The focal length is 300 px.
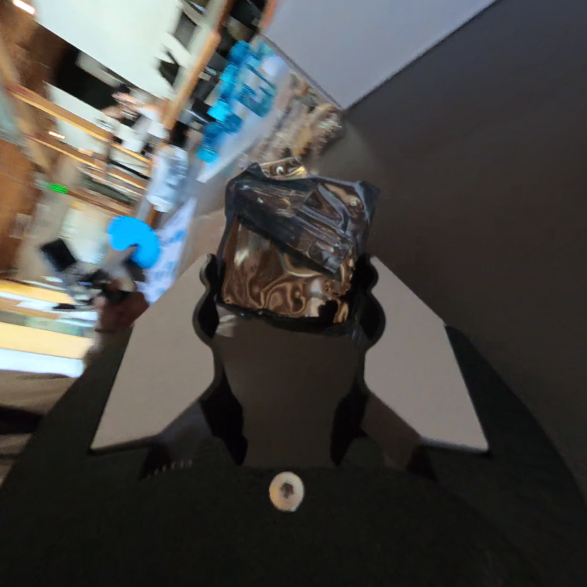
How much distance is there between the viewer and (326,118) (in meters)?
0.26

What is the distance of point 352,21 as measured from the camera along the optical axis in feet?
0.61

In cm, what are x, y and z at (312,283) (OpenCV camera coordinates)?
(0.8, -0.4, 12.8)

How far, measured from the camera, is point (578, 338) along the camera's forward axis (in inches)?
3.86

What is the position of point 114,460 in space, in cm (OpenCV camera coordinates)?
(-3.5, 3.2, 5.8)

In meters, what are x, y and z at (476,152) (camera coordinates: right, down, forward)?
(0.090, -0.070, 0.146)

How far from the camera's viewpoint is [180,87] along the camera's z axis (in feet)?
6.53

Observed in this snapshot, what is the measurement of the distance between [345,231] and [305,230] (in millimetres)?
18

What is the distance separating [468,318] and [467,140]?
0.308ft

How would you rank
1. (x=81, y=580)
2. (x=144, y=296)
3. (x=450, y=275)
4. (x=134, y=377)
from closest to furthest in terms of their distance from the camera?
(x=81, y=580)
(x=134, y=377)
(x=450, y=275)
(x=144, y=296)

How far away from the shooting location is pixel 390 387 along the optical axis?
72 millimetres

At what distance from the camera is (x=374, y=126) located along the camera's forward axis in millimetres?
215

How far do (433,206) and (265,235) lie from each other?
92mm

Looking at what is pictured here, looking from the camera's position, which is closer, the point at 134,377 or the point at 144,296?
the point at 134,377

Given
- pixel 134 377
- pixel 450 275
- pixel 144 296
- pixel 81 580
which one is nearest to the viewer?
pixel 81 580

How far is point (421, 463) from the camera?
2.43 inches

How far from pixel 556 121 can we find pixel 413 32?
11.9 cm

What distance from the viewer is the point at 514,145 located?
13.2 centimetres

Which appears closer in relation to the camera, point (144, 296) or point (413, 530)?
point (413, 530)

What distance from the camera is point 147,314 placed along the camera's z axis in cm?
9.6

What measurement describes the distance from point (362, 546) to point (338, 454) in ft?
0.41

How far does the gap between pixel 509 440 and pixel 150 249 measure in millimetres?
470
